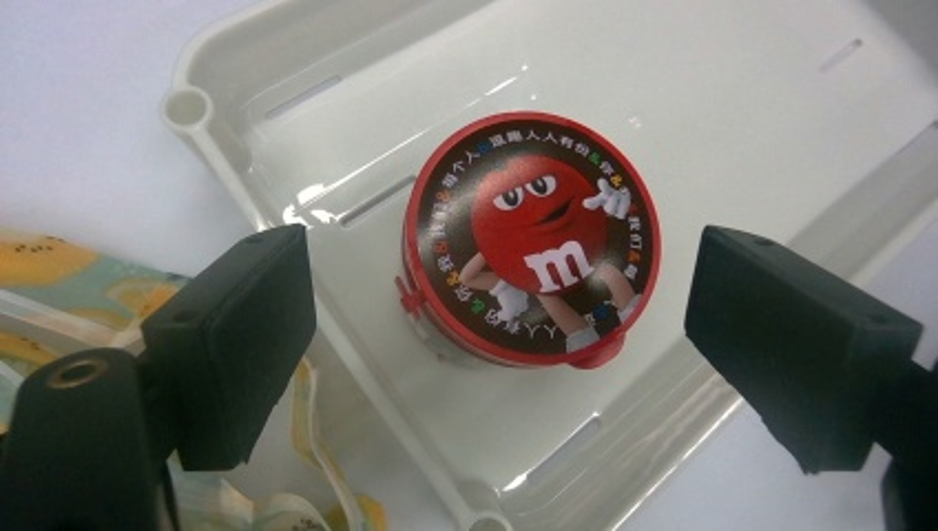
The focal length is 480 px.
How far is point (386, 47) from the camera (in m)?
0.209
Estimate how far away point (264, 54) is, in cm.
18.0
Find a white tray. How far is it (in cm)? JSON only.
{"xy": [759, 100], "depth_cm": 23.2}
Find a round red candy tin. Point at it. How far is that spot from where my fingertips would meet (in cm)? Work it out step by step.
Where the fingertips would meet: pixel (511, 274), depth ≈ 11.2 cm
Round red candy tin: pixel (532, 237), depth ≈ 11.4 cm
Ahead = object depth - fingertip depth = 11.4 - 11.2 = 0.2 cm
Right of the fingertips ≈ 0.5 cm
Down from the fingertips ≈ -0.9 cm
Straight-line distance = √(ahead² + right² + down²) = √(0.2² + 0.5² + (-0.9)²) = 1.0 cm
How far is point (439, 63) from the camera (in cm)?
21.2
